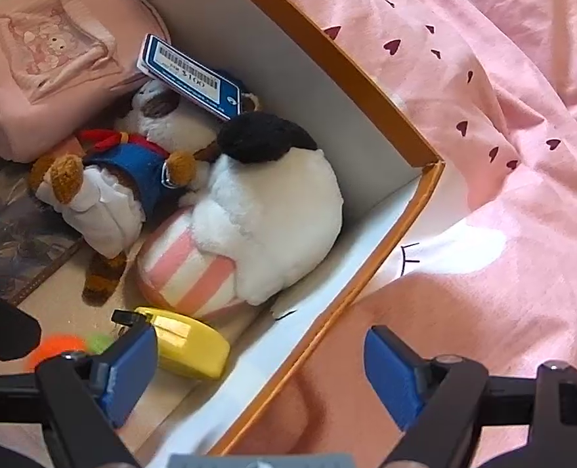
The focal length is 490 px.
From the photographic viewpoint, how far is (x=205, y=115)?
0.780 ft

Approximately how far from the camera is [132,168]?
222mm

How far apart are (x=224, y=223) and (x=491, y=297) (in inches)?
5.96

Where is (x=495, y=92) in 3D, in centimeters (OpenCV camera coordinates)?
(18.8, -12.6, 40.6)

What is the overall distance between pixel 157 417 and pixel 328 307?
0.374 feet

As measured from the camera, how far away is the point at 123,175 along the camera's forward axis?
22.4 centimetres

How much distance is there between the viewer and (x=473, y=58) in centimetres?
37.5

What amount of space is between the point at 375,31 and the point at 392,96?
1.99 inches

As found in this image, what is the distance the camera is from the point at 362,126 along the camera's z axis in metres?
0.241

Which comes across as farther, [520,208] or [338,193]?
[520,208]

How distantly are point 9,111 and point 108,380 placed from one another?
162 millimetres

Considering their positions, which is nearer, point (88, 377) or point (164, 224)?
point (88, 377)

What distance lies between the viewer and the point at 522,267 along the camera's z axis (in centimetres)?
26.7

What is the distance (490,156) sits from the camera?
35.5 cm

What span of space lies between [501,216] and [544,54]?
274 millimetres

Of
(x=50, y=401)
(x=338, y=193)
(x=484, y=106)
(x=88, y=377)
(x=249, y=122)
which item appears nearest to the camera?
(x=50, y=401)

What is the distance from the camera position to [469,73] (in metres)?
0.370

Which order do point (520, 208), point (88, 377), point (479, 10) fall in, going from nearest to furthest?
point (88, 377) → point (520, 208) → point (479, 10)

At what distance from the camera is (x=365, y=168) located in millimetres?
259

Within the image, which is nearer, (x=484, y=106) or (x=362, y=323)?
(x=362, y=323)

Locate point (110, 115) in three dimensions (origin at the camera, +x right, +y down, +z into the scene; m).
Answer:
(-0.095, -0.063, 0.247)

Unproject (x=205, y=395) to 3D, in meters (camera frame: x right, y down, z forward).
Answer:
(-0.039, 0.077, 0.223)

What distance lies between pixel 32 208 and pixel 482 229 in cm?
26.4
